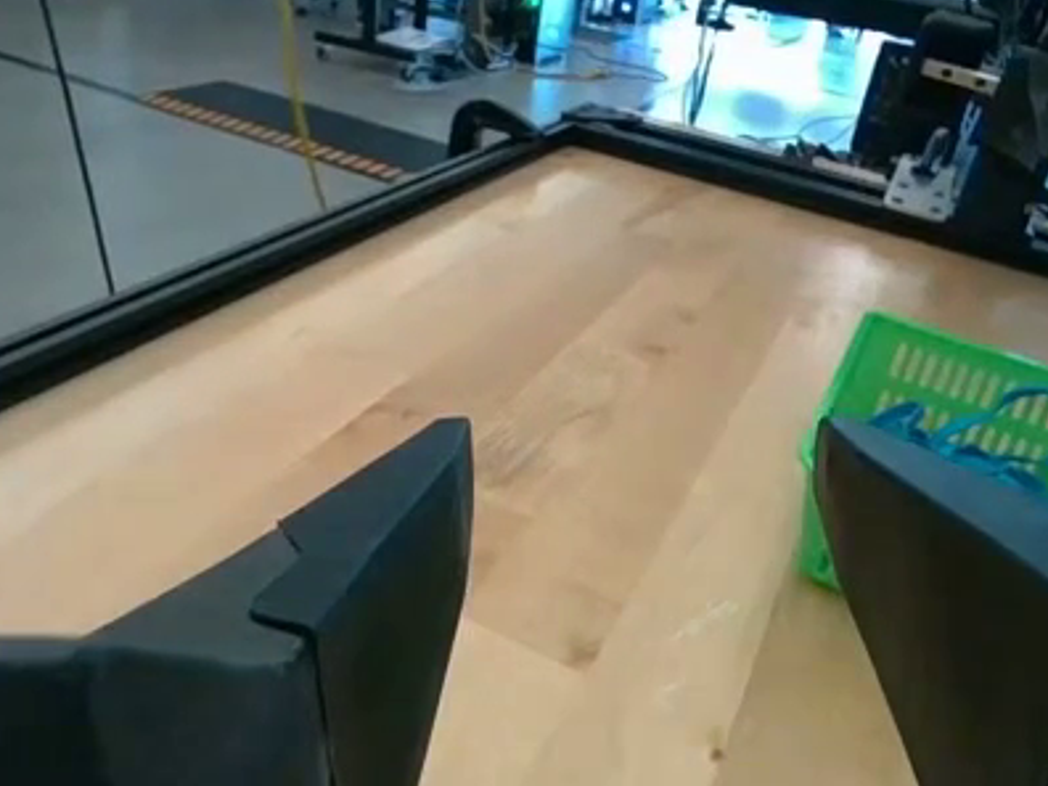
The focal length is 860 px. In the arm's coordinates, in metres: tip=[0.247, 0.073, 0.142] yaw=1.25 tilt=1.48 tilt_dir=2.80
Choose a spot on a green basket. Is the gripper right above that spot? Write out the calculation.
Green basket: at (956, 432)
Going straight down, the gripper lands: below the picture
Gap right in the picture ≈ 0.189 m
Gap up in the picture ≈ 0.241 m
Picture right, in the arm's axes = (cos(yaw), sin(yaw)) = (cos(1.25), sin(1.25)) = (0.315, 0.949)
Picture up, in the arm's axes = (-sin(yaw), cos(yaw)) = (-0.949, 0.315)
Move = gap right × picture right + gap up × picture up = 0.189 × (0.315, 0.949) + 0.241 × (-0.949, 0.315) = (-0.169, 0.255) m
New position = tip + move = (0.247, 0.073) + (-0.169, 0.255) = (0.078, 0.328) m
Distance to move = √((-0.169)² + 0.255²) = 0.306 m
Lined up (within 0.02 m)? 0.306 ≥ 0.02, so no
